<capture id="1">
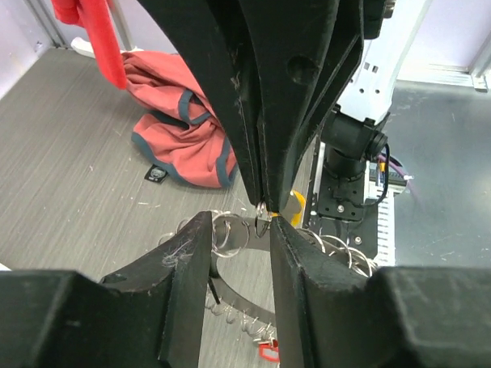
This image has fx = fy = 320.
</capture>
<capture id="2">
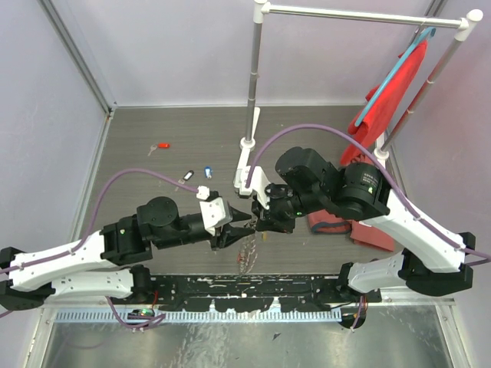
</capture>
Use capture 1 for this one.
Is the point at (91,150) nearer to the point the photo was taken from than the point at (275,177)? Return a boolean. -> False
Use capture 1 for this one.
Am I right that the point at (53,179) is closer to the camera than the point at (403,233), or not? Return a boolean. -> False
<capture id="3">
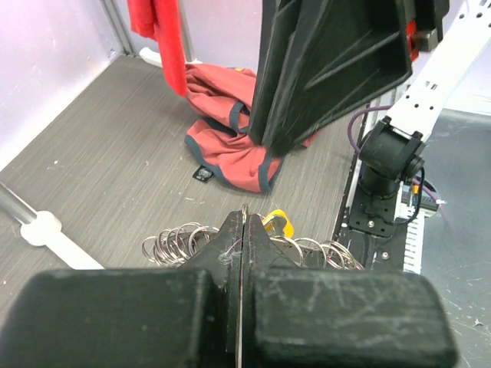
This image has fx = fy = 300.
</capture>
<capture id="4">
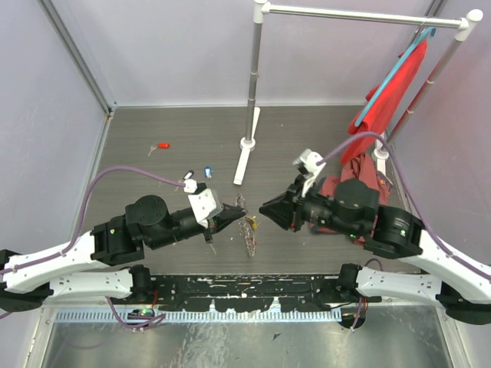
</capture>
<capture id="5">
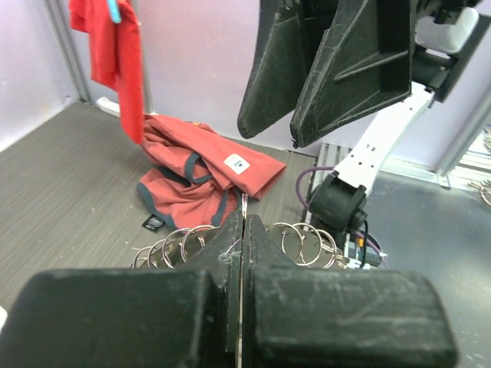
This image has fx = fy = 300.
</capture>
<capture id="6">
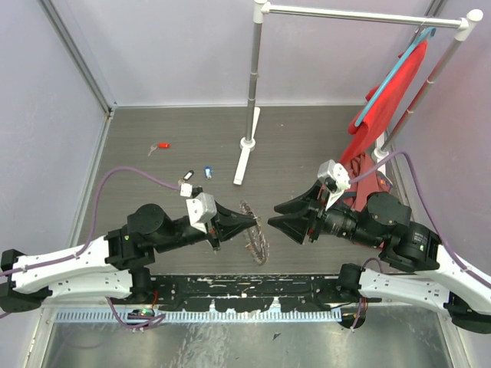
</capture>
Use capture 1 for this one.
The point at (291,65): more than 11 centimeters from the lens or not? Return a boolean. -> False
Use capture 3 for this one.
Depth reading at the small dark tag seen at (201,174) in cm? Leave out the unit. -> 59.3
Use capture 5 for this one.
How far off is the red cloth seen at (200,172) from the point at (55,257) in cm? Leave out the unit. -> 29.4
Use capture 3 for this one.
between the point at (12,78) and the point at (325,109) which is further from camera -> point at (12,78)
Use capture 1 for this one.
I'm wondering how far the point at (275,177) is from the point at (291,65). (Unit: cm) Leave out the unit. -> 5.0
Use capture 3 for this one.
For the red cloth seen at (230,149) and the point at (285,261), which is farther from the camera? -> red cloth seen at (230,149)
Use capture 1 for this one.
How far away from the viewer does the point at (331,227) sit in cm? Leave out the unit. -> 48.7
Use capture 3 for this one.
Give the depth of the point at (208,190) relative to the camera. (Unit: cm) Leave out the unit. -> 57.2
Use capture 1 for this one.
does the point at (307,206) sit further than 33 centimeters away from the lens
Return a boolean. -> True
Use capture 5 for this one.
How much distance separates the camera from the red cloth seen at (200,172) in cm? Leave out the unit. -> 60.5
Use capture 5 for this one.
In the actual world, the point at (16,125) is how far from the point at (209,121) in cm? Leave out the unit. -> 48.2
